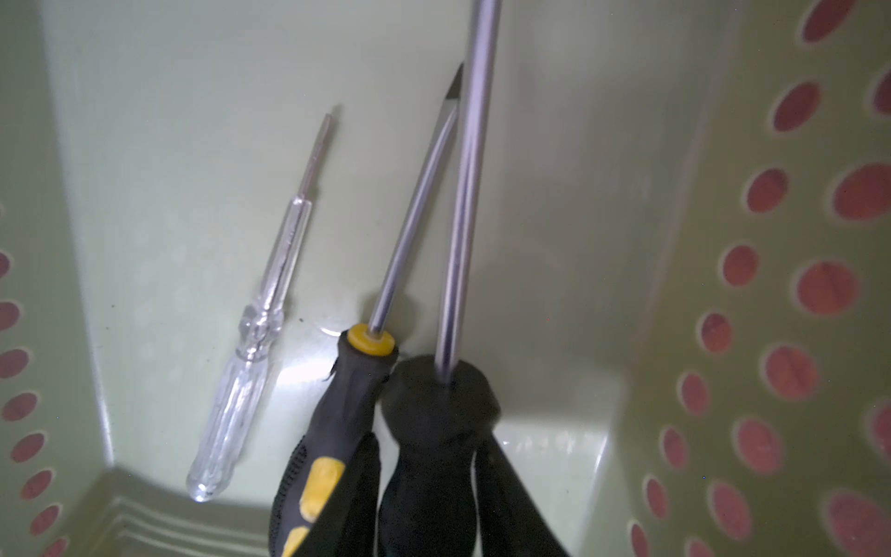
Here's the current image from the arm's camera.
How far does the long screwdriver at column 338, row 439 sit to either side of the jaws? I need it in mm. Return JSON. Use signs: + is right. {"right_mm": -28}
